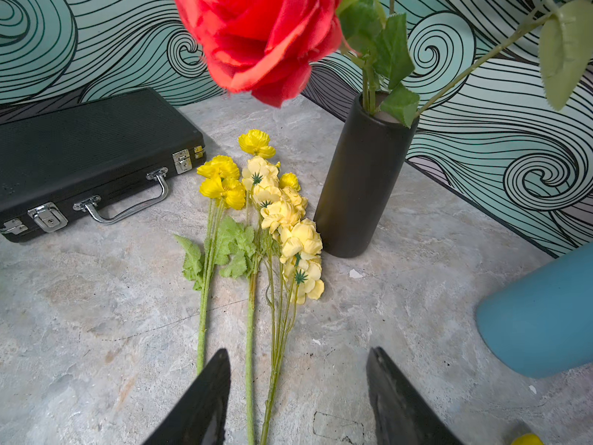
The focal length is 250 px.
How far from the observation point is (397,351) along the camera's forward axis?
0.328 meters

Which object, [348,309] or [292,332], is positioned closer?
[292,332]

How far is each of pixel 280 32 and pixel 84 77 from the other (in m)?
0.622

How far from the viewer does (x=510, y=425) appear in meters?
0.294

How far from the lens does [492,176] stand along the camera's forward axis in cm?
51.3

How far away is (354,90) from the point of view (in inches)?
25.35

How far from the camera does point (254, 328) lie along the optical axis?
1.059ft

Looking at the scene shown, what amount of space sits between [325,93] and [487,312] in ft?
2.011

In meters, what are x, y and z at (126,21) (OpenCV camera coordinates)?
(-0.340, -0.373, 0.489)

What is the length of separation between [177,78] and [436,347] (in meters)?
0.747

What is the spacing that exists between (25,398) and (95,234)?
0.192 meters

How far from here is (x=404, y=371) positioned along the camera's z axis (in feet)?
1.031

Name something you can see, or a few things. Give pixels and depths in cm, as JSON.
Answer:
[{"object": "black case", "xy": [78, 154], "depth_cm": 37.4}, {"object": "yellow sprays", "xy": [278, 216], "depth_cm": 37.3}, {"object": "black vase", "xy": [363, 184], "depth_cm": 30.1}]

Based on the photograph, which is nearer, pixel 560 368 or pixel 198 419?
pixel 198 419

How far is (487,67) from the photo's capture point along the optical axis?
1.464ft

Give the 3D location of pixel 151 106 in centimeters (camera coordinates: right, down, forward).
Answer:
(-28.0, -20.9, 47.6)

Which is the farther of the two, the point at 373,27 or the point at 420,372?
the point at 420,372

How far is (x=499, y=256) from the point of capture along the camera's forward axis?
45.0 cm
